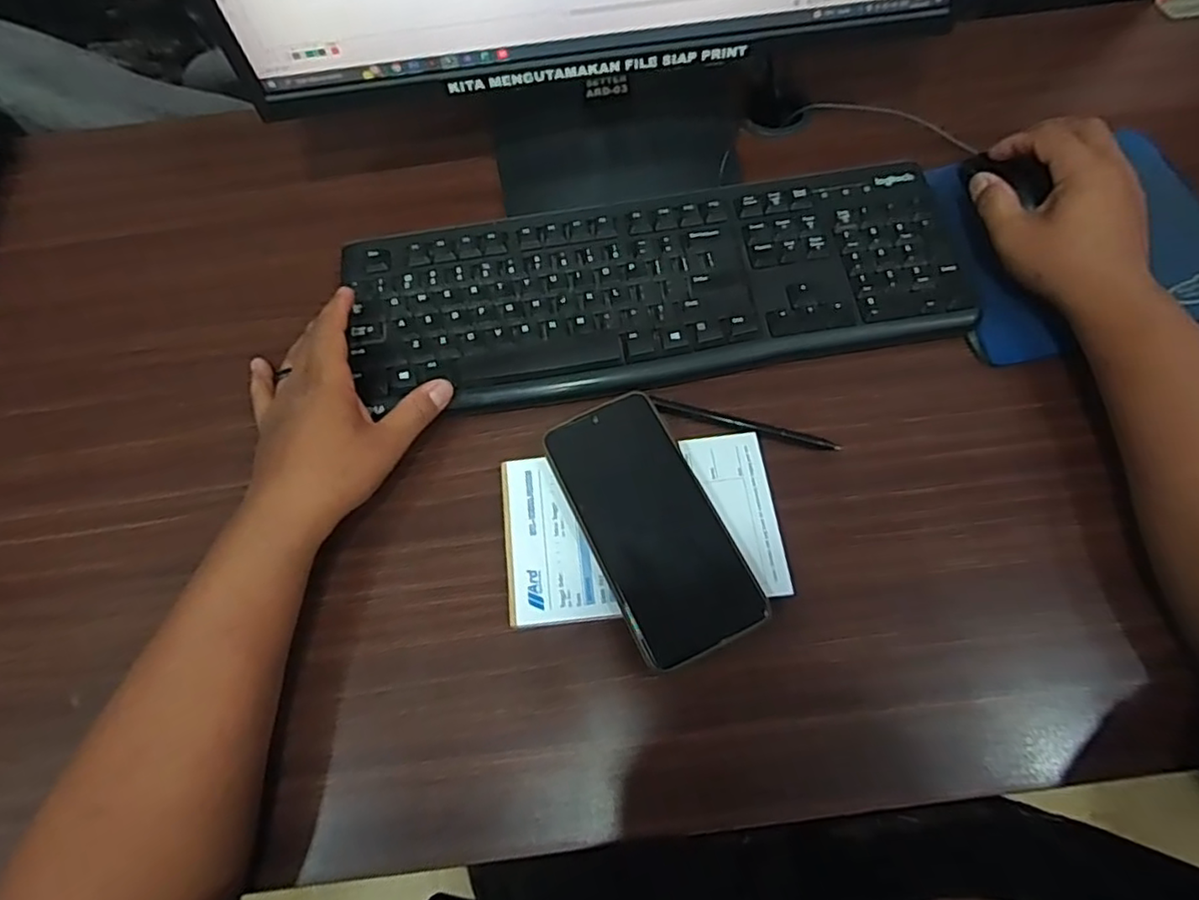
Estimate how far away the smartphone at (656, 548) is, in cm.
38.6
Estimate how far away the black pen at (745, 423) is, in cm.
42.0
